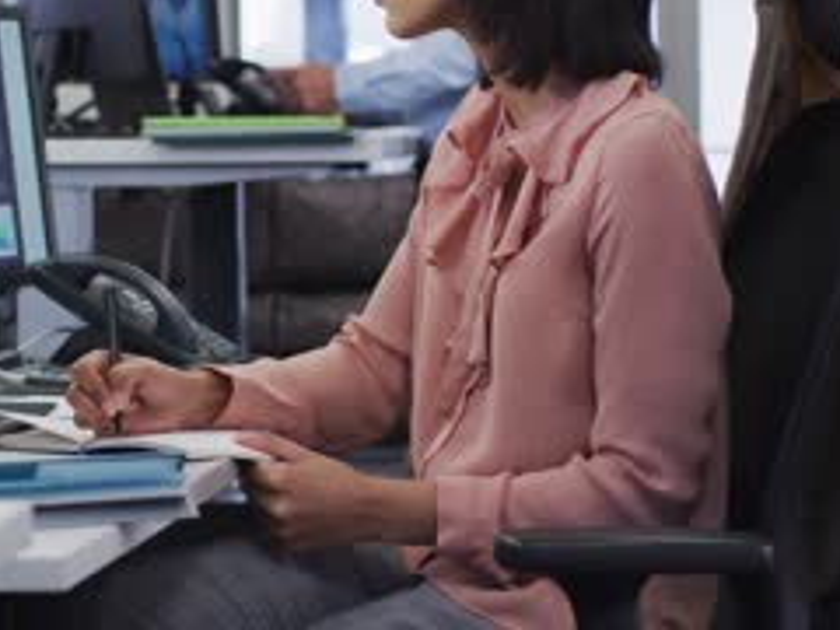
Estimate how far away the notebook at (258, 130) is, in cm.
338.9
